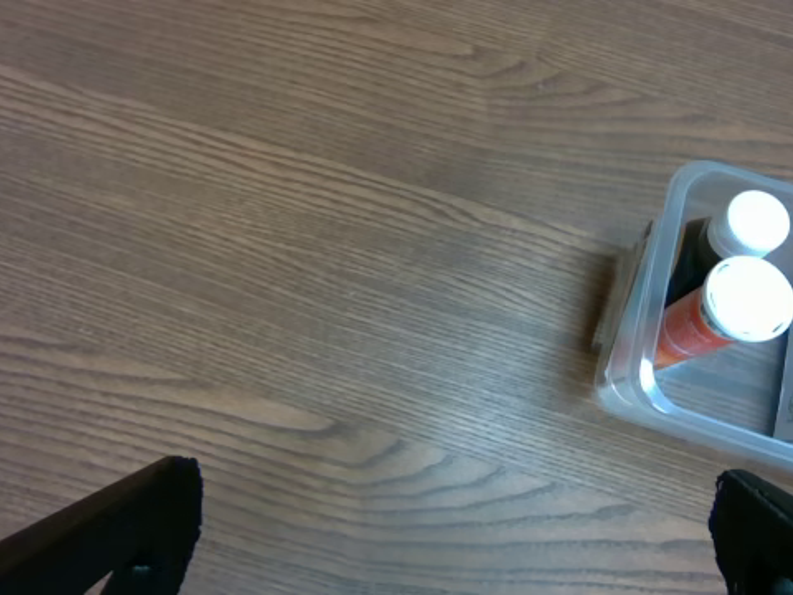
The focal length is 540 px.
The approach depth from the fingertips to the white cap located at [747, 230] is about 16.0 cm.
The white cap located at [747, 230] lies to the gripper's right.
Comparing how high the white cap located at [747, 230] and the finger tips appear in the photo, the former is higher.
